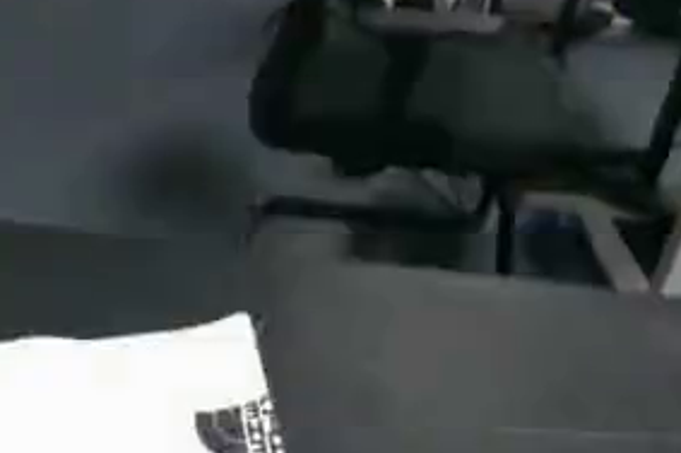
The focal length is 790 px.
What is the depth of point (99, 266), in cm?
33.8
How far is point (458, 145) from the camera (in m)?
1.292
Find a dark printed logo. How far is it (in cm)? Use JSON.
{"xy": [237, 430], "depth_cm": 26.3}
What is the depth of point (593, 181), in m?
2.162
